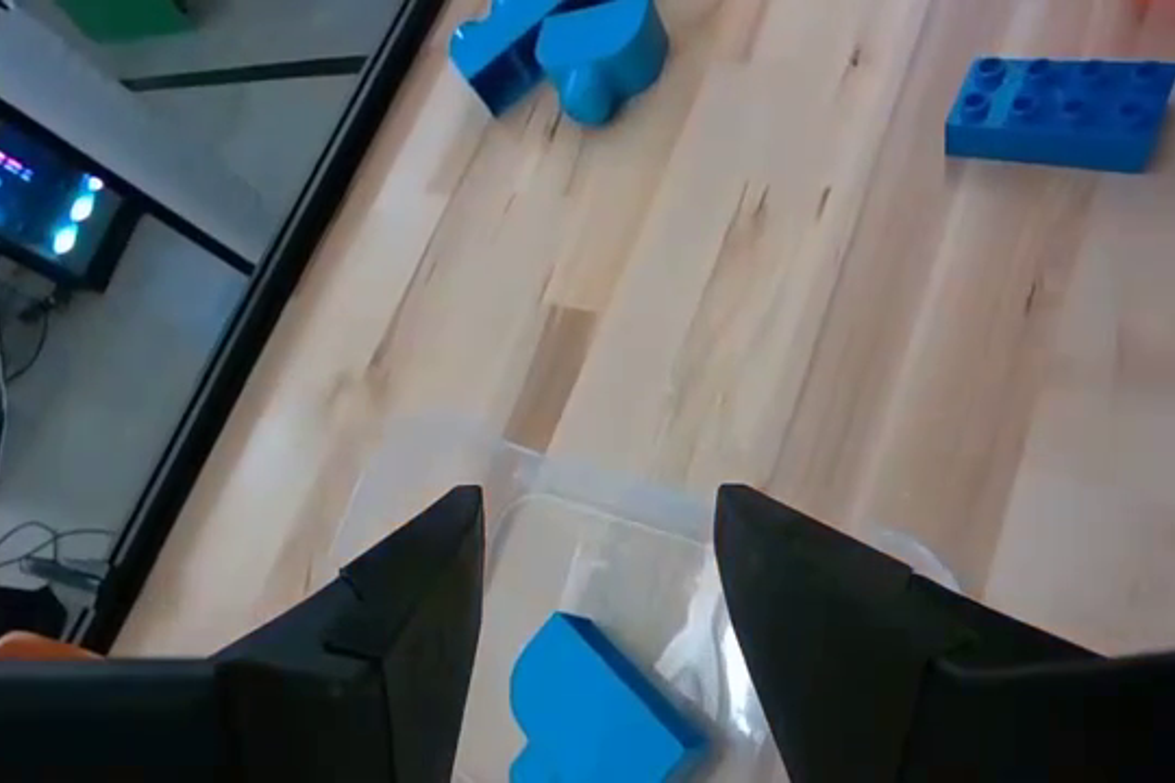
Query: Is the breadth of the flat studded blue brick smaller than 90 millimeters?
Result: yes
